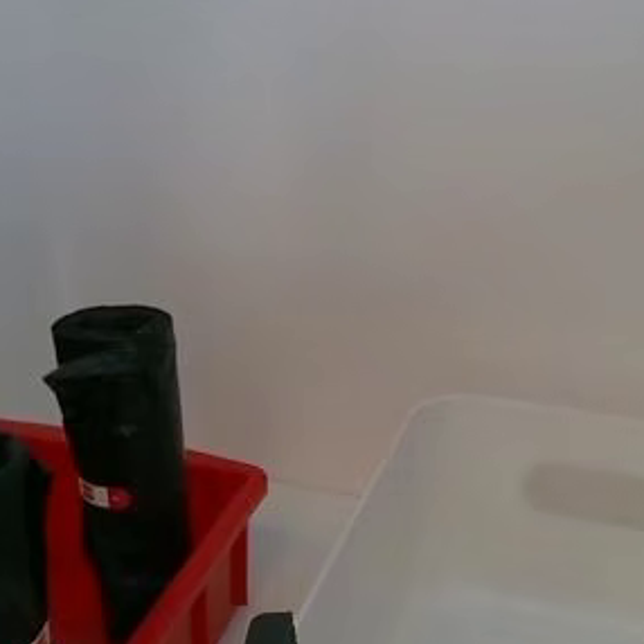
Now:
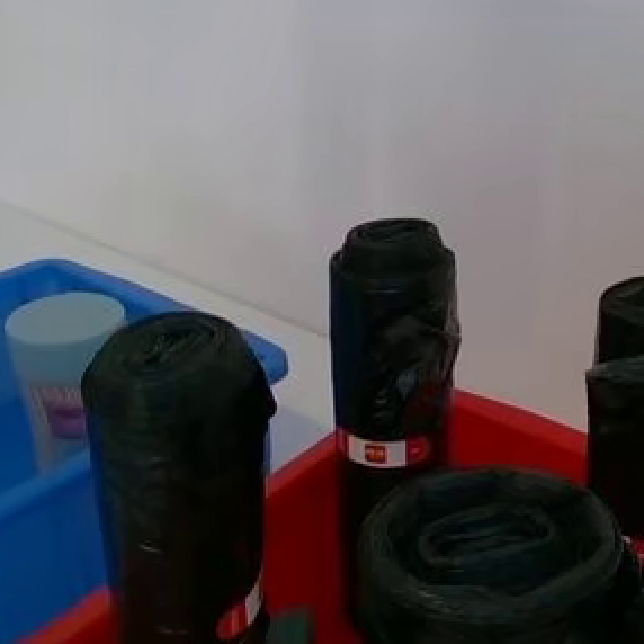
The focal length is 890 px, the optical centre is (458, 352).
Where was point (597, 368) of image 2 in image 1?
[54, 371]
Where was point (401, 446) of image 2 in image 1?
out of view
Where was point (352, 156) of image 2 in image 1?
out of view
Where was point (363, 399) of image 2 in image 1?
out of view
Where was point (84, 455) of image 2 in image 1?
out of view
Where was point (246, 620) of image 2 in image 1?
out of view
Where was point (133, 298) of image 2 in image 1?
out of view
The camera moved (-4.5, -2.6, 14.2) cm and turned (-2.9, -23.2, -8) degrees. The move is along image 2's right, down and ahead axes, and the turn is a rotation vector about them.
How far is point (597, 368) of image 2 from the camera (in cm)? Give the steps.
Same point in image 1: (54, 371)
Lens distortion: small
Without the rotation = (54, 371) rotated by (2.9, 23.2, 8) degrees = (442, 298)
Disparity in x = 442 - 597 = -155 px
Pixels from centre = 442 - 458 = -16 px
Depth = (focal length * move right - pixels from centre * move ahead) / disparity = (890 * (-4.5) - (-16) * 14.2) / (-155) = (-4005 - (-227.2)) / (-155) = -3777.8 / (-155) = 24.4 cm
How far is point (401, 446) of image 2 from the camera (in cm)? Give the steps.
Same point in image 1: out of view, so can't triangulate
Estimated depth ≈ 29.3 cm
